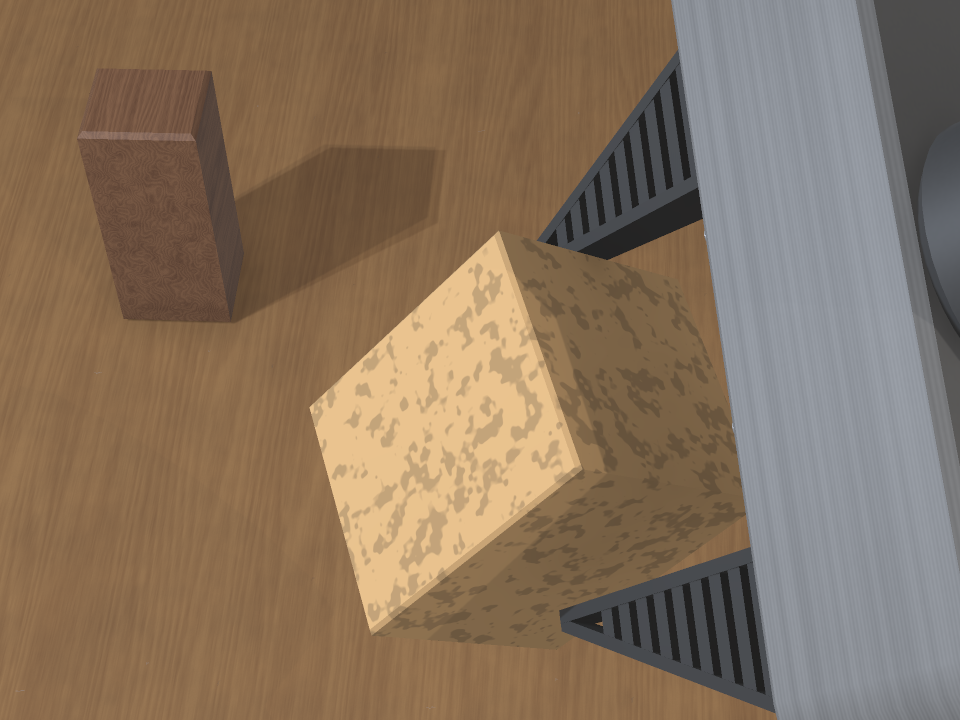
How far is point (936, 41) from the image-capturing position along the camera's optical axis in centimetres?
30.9

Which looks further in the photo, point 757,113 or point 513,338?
point 513,338

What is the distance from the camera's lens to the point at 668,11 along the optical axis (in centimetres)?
184.0

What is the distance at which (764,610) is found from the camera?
293 millimetres

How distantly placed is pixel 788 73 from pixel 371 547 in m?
0.122

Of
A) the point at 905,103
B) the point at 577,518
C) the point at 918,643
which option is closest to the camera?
the point at 918,643

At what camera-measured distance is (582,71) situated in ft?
5.866

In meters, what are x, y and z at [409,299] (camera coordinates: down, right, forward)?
(-0.051, -0.060, 1.609)

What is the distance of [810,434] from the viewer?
0.292 meters

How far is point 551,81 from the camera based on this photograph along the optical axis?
1780mm

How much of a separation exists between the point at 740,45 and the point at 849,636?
0.100 metres

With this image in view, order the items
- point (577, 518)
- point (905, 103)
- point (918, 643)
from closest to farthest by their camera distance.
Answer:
point (918, 643), point (905, 103), point (577, 518)

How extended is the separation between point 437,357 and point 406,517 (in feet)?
0.100

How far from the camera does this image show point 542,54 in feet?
5.922

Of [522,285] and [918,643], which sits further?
[522,285]

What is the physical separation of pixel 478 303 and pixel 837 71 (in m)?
0.084

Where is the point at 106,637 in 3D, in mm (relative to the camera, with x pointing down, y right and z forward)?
(205, -276, 1402)

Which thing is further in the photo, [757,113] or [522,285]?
[522,285]

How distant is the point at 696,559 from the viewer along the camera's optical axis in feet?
4.700

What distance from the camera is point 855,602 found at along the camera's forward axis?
0.281 meters

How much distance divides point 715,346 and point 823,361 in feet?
4.207

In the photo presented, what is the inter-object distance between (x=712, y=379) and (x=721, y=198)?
0.064m

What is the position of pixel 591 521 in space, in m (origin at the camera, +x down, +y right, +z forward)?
(0.029, 0.020, 0.344)
